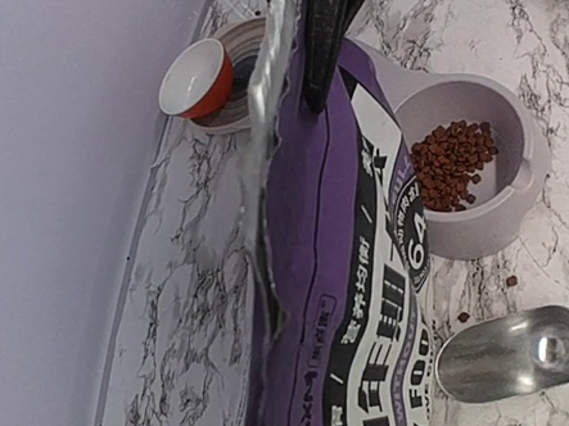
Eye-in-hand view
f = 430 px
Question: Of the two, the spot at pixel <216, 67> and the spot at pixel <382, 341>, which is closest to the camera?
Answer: The spot at pixel <382, 341>.

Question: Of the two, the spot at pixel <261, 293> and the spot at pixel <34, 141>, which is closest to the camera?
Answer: The spot at pixel <261, 293>.

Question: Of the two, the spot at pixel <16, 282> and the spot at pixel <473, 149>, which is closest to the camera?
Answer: The spot at pixel <473, 149>.

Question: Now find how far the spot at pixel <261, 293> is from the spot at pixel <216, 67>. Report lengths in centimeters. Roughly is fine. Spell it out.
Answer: Fifty-three centimetres.

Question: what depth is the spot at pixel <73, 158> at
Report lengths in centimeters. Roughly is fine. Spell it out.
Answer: Fifty-four centimetres.

